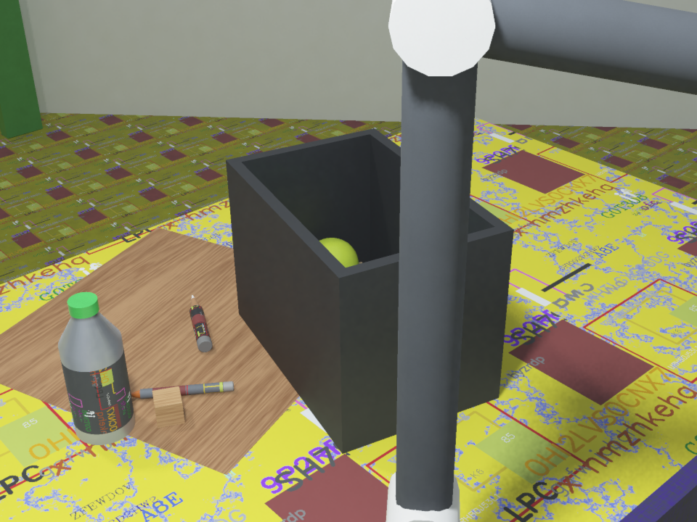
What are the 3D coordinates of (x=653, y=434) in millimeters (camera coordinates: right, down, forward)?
(330, 188, 1028)

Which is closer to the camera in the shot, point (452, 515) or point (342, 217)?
point (452, 515)

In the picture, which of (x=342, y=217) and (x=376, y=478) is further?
(x=342, y=217)

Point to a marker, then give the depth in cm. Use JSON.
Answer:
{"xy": [200, 326], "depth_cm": 118.2}

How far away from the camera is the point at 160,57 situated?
13.274 ft

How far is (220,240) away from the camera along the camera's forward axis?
1405 mm

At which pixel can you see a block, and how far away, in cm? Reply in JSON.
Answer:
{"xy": [168, 407], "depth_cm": 103.5}

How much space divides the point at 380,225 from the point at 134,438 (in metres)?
0.41

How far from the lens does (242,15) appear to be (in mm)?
3919

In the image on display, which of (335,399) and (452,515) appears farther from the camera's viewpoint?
(335,399)

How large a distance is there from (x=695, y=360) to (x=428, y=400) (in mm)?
581

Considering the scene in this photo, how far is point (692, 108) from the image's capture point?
394.7 cm

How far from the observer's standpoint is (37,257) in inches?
123.43

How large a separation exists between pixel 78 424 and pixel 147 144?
302.0cm

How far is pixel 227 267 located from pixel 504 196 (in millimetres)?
470

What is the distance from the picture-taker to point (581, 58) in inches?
21.56

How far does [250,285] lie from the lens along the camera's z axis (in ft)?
3.80

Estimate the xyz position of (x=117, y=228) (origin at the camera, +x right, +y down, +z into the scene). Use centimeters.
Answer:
(-80.2, -11.5, 330.4)

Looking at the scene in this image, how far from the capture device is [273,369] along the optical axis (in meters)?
1.14
